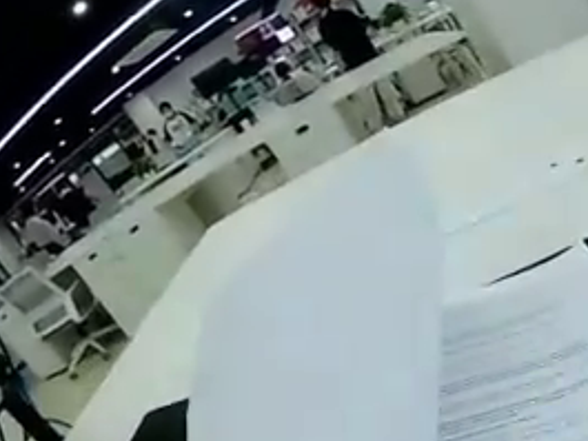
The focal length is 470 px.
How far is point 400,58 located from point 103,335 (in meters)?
2.747

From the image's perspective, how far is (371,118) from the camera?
456.9 centimetres

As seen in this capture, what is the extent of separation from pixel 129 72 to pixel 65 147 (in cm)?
131.3

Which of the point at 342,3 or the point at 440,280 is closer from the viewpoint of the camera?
the point at 440,280

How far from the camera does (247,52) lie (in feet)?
16.550

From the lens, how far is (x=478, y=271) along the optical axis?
392 millimetres

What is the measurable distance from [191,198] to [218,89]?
271.3 cm

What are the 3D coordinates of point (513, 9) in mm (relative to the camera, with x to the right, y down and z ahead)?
(1286, -1224, 2263)

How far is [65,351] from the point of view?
3.117 metres

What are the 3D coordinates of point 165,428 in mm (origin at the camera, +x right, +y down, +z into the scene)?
(-125, 209, 424)

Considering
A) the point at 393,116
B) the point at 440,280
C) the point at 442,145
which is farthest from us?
the point at 393,116

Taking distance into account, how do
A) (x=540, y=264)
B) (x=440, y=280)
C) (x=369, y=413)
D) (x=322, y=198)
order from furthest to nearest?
(x=322, y=198) → (x=440, y=280) → (x=540, y=264) → (x=369, y=413)

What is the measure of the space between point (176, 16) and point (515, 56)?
4803mm

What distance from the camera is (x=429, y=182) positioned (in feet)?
2.101

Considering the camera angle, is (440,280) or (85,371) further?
(85,371)

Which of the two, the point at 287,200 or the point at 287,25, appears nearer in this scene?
the point at 287,200

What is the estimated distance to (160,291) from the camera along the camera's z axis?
268.2 cm

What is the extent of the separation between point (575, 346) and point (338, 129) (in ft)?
7.033

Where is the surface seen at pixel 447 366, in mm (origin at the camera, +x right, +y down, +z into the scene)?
(107, 93, 296)

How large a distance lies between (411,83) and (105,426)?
4.773 m

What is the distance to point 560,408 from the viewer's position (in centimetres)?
21.4

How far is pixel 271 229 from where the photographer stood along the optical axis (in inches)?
33.94

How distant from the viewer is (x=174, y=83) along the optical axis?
588.8 cm
